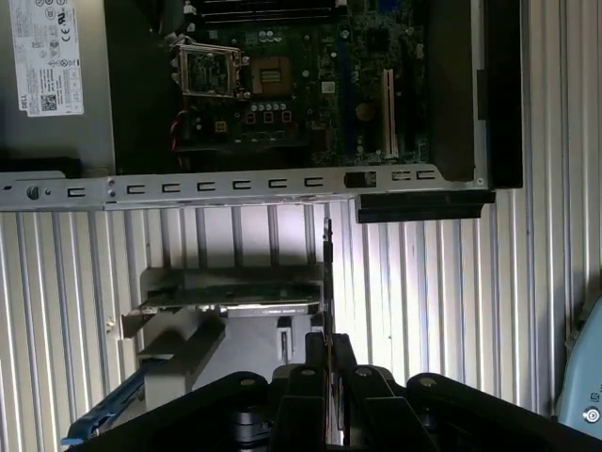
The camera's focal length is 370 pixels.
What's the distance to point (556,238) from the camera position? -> Depth: 39.8 cm.
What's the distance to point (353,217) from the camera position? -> Depth: 39.6 cm.
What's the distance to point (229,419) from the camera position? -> Depth: 10.2 cm.
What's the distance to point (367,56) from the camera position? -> Depth: 37.8 cm.
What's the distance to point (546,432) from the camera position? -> Depth: 8.0 cm.
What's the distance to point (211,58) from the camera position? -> Depth: 36.9 cm.
